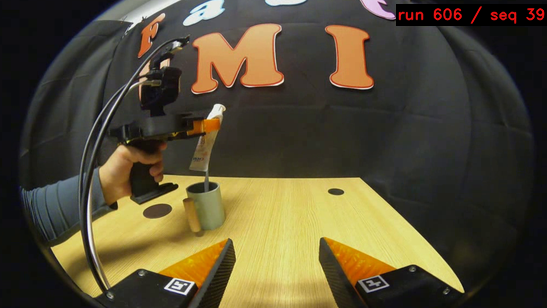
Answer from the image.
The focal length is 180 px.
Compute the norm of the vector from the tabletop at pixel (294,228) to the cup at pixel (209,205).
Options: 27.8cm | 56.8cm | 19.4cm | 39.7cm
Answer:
19.4cm
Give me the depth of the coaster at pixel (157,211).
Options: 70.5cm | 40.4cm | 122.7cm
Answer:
40.4cm
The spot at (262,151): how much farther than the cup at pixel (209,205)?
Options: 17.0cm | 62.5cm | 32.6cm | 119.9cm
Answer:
32.6cm
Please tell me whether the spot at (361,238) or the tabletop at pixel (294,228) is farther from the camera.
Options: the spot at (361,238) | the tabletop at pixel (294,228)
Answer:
the tabletop at pixel (294,228)
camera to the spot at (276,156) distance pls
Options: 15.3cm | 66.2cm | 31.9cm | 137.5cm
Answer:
66.2cm
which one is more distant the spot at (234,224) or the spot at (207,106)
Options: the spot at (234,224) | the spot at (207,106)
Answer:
the spot at (207,106)
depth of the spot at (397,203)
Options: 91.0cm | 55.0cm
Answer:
55.0cm
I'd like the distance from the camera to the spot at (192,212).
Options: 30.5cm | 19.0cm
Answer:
30.5cm
